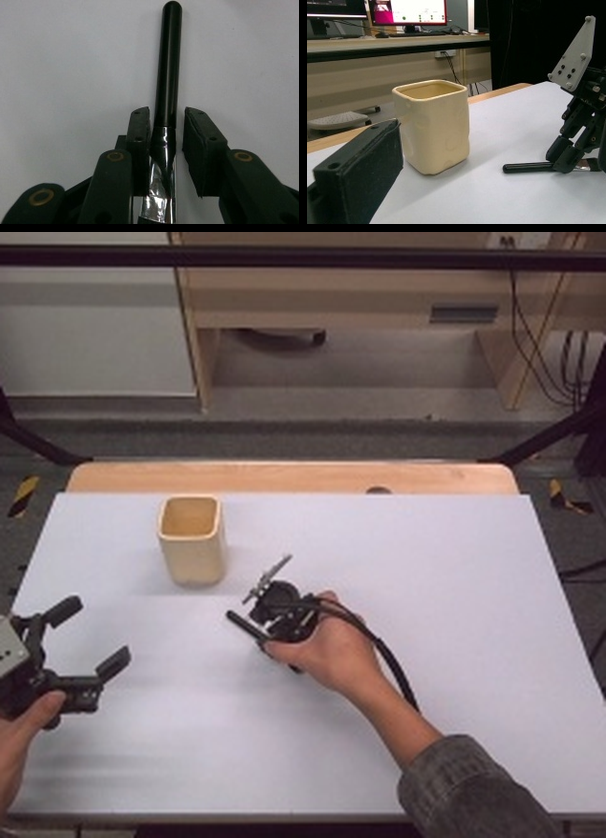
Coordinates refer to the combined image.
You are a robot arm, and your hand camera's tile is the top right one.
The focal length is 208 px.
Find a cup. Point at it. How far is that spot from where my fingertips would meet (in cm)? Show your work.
Where the fingertips would meet: at (495, 127), depth ≈ 11.4 cm
Cup: at (434, 126), depth ≈ 24.7 cm
Ahead = object depth - fingertip depth = 24.7 - 11.4 = 13.3 cm
Right of the fingertips ≈ -6.1 cm
Down from the fingertips ≈ 0.7 cm
Straight-line distance = √(ahead² + right² + down²) = √(13.3² + (-6.1)² + 0.7²) = 14.6 cm
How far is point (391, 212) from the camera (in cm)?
22.3
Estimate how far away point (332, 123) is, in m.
1.649
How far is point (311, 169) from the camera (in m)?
0.292
